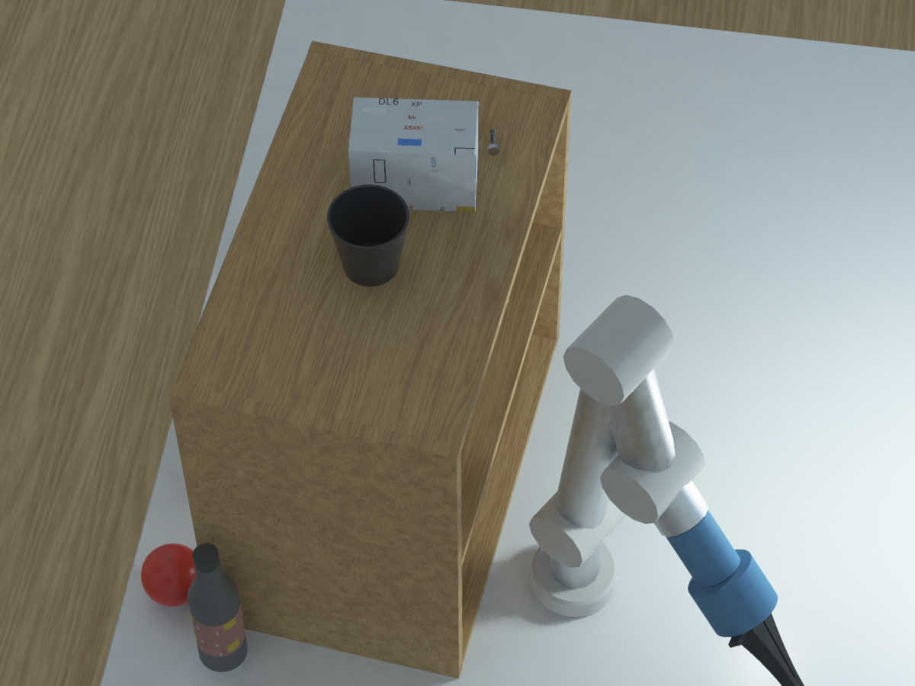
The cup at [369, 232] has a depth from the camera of 2.59 metres.
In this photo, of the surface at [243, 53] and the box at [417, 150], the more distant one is the surface at [243, 53].
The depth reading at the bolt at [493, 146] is 2.67 metres.
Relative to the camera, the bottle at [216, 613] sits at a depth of 2.73 metres.
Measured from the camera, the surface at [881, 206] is 3.27 metres away.
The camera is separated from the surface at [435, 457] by 2.45 metres.
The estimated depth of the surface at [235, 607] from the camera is 2.75 metres.
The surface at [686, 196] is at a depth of 3.28 metres.
